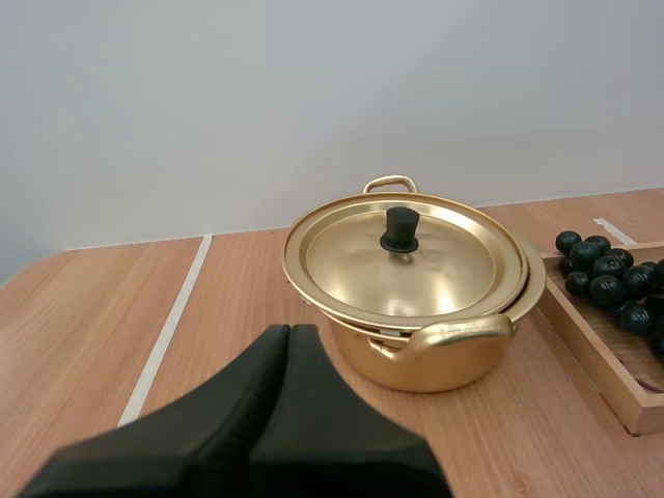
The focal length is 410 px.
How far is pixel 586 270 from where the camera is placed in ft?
1.042

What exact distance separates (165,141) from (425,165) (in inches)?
11.61

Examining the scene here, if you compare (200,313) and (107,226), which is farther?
(107,226)

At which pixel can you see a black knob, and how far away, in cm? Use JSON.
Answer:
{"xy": [399, 229], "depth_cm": 27.5}

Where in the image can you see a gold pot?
[436,353]

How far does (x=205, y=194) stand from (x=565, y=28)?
424 mm

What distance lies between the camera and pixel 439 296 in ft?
0.816

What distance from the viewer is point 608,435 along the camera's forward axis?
23.6 cm

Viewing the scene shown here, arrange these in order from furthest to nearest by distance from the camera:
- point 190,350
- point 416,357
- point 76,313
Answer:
point 76,313, point 190,350, point 416,357

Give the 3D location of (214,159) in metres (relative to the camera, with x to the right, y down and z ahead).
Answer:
(-0.141, -0.100, 0.455)

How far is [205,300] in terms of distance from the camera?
38.8 cm

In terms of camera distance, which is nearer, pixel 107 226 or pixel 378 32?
pixel 378 32

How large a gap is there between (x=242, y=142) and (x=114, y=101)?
0.135 m

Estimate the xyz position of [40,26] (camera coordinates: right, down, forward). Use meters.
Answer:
(-0.279, -0.207, 0.375)

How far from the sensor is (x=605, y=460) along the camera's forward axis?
224 millimetres

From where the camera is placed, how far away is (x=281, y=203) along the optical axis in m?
0.490

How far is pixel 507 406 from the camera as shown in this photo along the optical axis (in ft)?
0.852

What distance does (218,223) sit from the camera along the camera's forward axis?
0.499 metres

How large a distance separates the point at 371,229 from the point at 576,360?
0.577 feet
